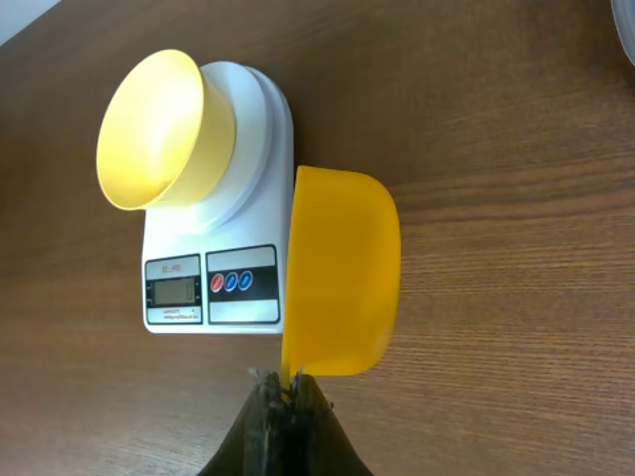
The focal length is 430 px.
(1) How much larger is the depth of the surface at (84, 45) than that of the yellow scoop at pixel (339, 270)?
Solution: 45.6 centimetres
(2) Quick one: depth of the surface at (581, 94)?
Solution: 24.3 centimetres
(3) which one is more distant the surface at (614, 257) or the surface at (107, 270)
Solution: the surface at (107, 270)
